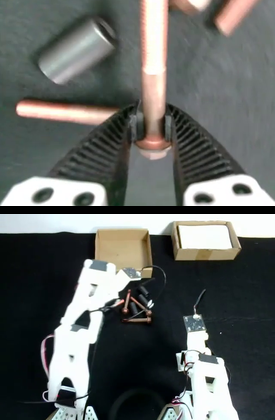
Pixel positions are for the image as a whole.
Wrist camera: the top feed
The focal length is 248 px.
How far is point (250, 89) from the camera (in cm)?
14.5
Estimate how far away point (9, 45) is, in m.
0.120
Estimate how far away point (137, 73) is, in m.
0.135
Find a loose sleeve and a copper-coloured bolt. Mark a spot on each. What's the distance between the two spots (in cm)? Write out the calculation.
Loose sleeve: pixel (77, 50), depth ≈ 11.1 cm
Copper-coloured bolt: pixel (154, 57), depth ≈ 10.2 cm
Difference across the image ≈ 3.5 cm
Depth difference = 11.1 − 10.2 = 0.9 cm
Distance = √(difference across the image² + depth difference²) = √(3.5² + 0.9²) = 3.6 cm
